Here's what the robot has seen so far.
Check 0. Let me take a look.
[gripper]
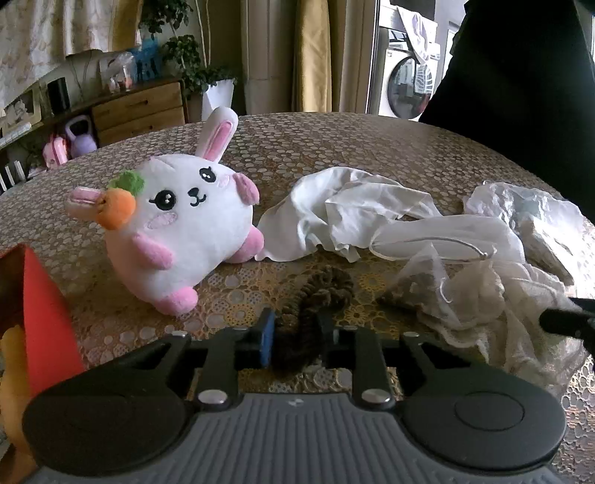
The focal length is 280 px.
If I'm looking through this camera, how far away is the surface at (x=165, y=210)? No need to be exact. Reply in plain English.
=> The surface at (x=165, y=210) sits about 139 millimetres away.
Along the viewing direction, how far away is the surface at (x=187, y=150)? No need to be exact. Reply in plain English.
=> Looks like 377 millimetres.
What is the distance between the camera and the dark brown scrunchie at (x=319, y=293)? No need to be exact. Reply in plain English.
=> 156 millimetres from the camera.
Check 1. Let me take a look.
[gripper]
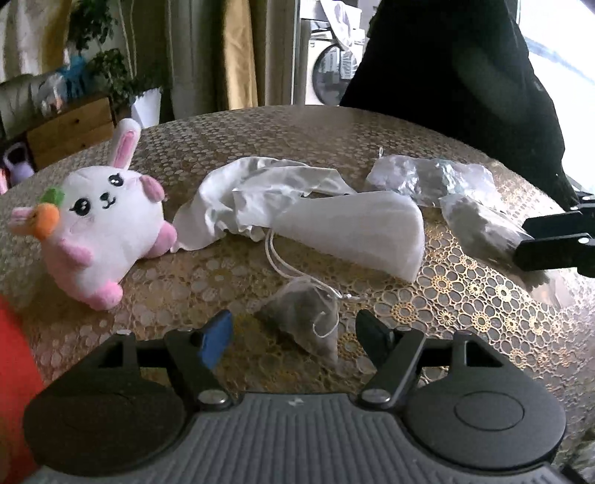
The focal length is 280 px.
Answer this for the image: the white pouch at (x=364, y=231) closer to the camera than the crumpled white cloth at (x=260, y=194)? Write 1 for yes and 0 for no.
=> 1
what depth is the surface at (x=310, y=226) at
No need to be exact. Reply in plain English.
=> 217 millimetres.
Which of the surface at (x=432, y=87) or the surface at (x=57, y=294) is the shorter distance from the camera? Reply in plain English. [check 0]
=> Going with the surface at (x=57, y=294).
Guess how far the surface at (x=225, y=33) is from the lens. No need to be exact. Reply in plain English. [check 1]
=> 1078 millimetres from the camera.
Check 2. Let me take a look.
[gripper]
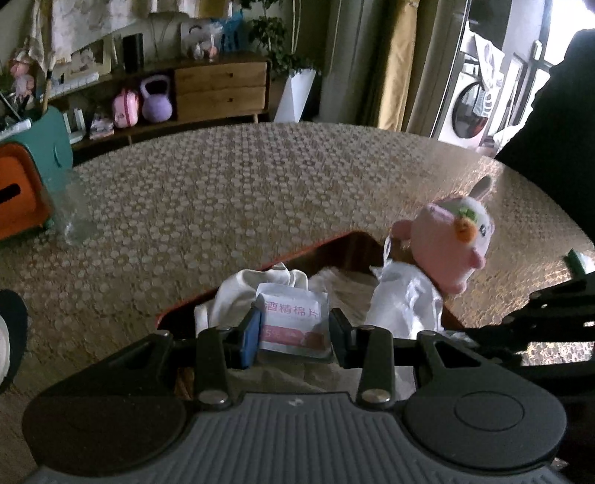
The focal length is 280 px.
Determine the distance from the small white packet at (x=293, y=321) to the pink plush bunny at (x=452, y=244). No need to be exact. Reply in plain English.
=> About 179 millimetres, straight-line.
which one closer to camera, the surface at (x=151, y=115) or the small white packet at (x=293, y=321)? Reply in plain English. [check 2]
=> Should be the small white packet at (x=293, y=321).
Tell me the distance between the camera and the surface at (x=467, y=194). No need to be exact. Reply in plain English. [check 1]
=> Its depth is about 271 millimetres.
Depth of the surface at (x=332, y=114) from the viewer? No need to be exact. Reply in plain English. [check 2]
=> Somewhere near 1619 millimetres.
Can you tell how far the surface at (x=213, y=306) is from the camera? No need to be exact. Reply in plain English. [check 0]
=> The depth is 180 millimetres.
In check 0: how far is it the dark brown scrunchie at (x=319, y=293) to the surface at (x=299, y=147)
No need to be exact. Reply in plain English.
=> Around 281 millimetres, point to point.
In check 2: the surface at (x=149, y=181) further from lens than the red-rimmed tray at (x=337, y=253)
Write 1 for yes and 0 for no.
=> 1
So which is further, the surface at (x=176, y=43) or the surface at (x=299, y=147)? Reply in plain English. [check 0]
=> The surface at (x=176, y=43) is the farther one.
